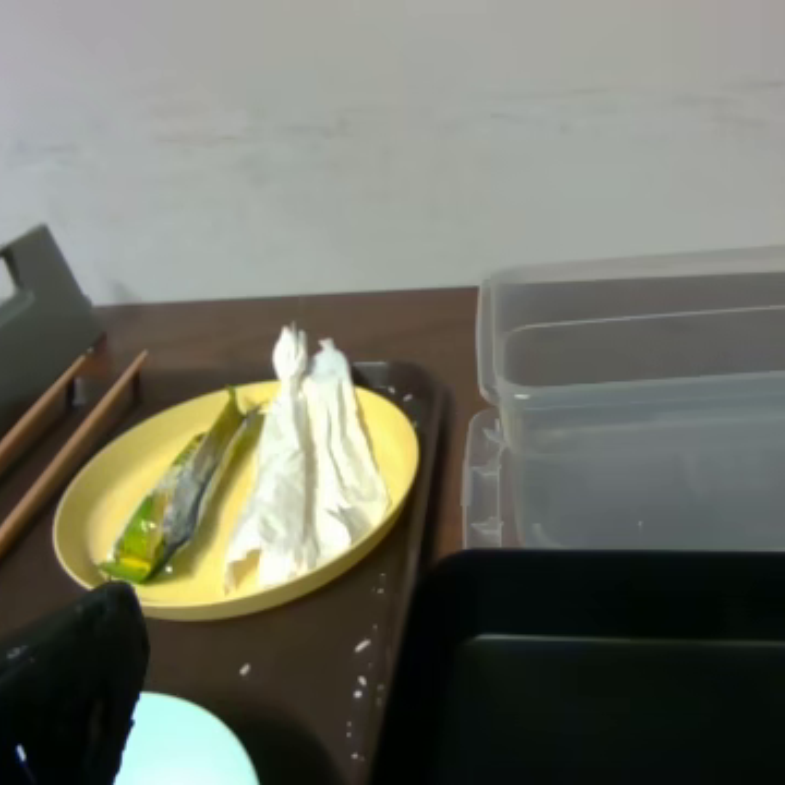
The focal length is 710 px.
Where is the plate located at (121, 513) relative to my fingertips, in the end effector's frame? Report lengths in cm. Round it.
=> 19 centimeters to the left, 14 centimeters down, 23 centimeters forward
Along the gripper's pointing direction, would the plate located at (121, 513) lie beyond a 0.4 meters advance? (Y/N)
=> N
